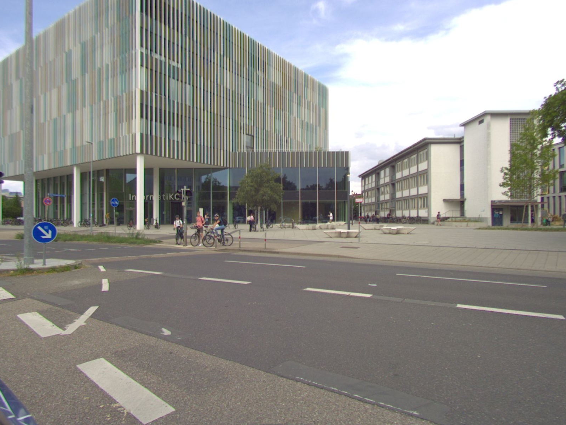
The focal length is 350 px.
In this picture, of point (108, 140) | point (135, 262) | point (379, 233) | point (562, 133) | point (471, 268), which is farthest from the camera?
point (108, 140)

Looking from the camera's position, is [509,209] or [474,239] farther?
[509,209]

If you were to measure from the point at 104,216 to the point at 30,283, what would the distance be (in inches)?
1829

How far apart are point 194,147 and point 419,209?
32.5 metres

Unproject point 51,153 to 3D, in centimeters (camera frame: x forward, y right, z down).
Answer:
(4918, -3268, -809)

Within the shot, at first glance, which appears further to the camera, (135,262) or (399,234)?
(399,234)

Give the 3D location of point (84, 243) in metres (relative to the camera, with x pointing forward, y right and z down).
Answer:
(22.61, -12.86, 1.97)

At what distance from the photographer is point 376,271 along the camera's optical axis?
395 inches

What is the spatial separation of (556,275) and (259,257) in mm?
9258

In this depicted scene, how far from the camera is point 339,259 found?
1345 centimetres

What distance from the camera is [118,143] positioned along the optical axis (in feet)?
130

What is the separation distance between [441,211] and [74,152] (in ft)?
161

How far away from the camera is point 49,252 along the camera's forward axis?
632 inches

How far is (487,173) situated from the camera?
134 feet

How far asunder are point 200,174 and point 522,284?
5216cm

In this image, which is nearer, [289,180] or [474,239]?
[474,239]

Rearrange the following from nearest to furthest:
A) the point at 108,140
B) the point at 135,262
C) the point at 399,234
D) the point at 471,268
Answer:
the point at 471,268 → the point at 135,262 → the point at 399,234 → the point at 108,140

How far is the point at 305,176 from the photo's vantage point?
163 ft

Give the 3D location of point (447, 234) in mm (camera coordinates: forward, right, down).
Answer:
(22324, 10306, 1337)

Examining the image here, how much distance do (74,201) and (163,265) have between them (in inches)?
1672

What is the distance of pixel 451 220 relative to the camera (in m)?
43.0

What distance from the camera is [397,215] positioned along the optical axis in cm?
6097

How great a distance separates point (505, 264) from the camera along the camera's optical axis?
11509mm
